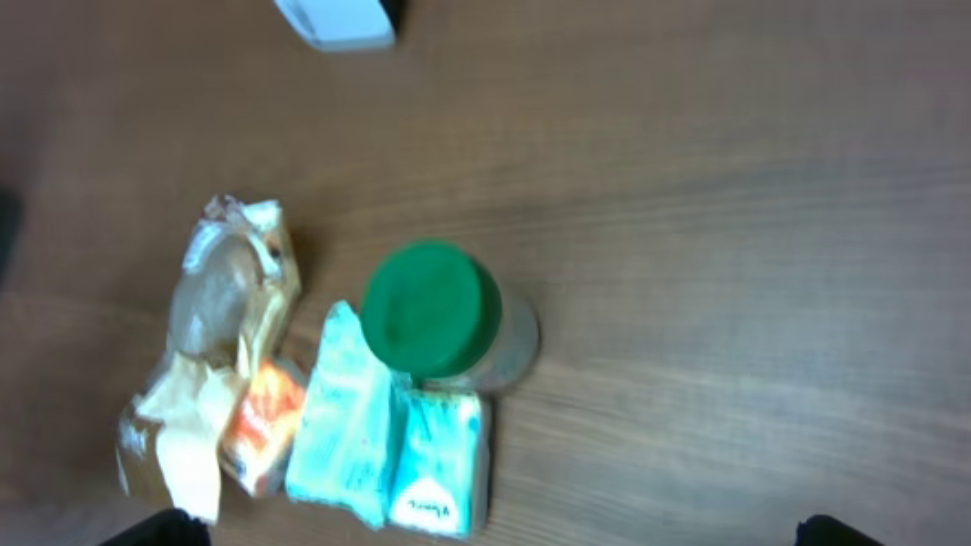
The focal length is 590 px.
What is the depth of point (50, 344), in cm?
51.5
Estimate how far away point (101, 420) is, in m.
0.47
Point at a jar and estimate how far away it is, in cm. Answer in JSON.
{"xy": [449, 325], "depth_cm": 27.2}
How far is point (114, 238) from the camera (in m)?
0.52
